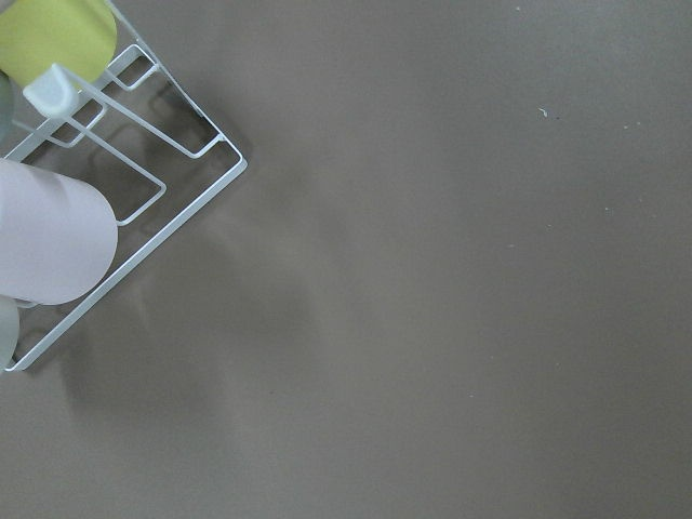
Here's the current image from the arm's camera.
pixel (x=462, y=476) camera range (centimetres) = 34.0
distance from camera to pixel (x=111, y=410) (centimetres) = 35.9
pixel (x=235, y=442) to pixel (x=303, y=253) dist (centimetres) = 14.1
